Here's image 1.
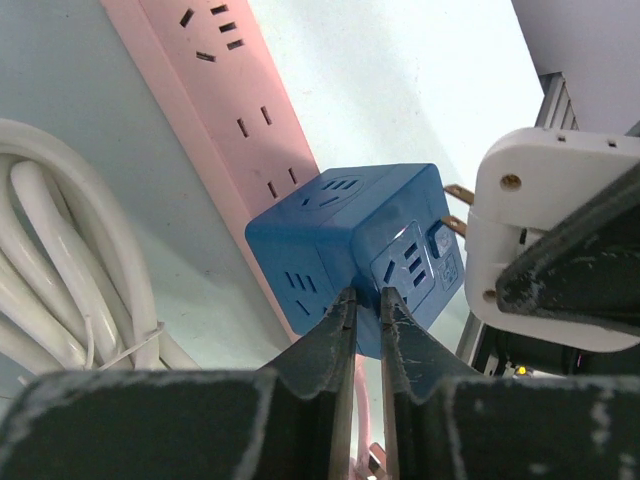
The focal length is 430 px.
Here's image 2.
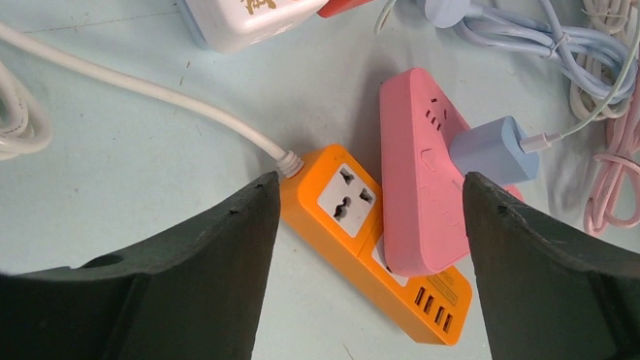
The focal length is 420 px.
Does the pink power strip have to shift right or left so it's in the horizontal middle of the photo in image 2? left
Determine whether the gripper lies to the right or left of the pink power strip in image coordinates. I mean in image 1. right
